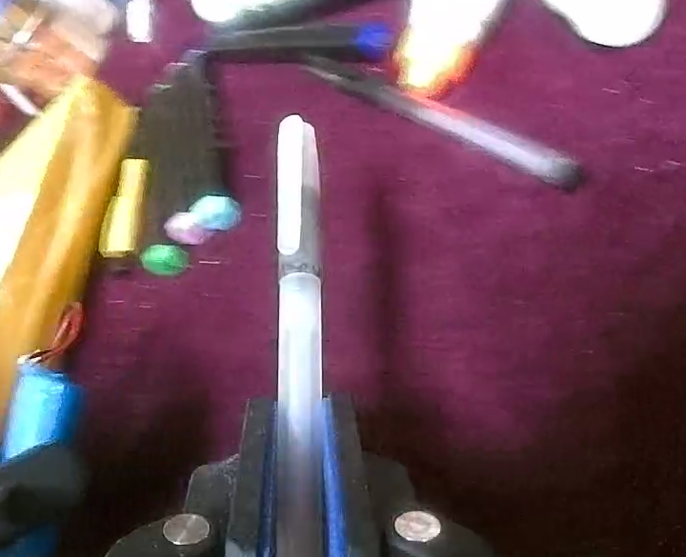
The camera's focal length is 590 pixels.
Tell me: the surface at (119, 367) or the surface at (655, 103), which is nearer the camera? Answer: The surface at (655, 103)
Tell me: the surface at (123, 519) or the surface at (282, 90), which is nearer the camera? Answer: The surface at (123, 519)
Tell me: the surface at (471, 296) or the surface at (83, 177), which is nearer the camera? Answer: The surface at (471, 296)
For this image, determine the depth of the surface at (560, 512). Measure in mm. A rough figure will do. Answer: 115 millimeters
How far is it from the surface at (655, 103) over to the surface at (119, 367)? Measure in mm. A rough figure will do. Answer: 227 millimeters
